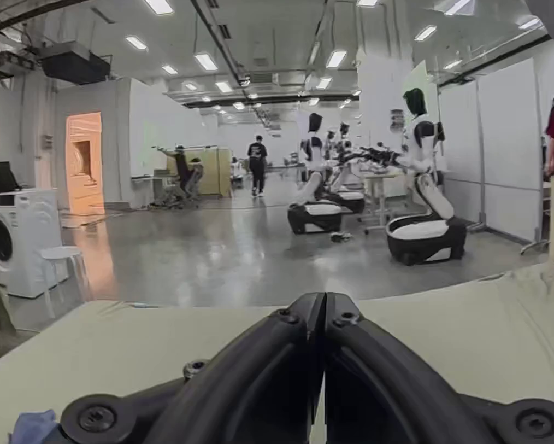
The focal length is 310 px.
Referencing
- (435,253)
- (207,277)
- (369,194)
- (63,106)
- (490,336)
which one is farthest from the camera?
(63,106)

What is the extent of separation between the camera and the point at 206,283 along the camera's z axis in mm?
2771

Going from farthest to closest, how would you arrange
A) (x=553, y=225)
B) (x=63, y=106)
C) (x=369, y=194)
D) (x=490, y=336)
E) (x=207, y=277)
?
(x=63, y=106) > (x=369, y=194) > (x=207, y=277) > (x=553, y=225) > (x=490, y=336)

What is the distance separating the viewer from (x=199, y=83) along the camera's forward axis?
8026 mm

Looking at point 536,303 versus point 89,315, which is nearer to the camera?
point 536,303

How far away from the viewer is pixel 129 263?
132.99 inches

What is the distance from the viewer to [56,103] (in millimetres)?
6428

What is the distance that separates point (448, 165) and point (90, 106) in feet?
25.83

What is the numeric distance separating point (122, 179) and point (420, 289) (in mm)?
6871

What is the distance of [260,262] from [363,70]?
474.9 centimetres

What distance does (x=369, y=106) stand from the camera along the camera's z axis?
5.81m

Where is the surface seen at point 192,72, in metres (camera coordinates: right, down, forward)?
(-2.524, -4.103, 7.941)

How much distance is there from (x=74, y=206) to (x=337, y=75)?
25.792 feet

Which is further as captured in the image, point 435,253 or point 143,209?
point 143,209

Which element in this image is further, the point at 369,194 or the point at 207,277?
the point at 369,194

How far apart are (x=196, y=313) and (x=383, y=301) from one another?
655mm

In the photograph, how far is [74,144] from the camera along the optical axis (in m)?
6.83

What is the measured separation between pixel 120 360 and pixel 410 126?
2659 millimetres

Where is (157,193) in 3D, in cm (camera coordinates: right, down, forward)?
(-302.6, -61.3, 750.2)

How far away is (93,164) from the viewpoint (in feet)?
22.76

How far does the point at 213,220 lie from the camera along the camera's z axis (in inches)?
223.93

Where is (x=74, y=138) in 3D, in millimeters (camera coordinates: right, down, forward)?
(-5323, -1863, 6821)

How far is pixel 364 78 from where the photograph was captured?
18.864 feet
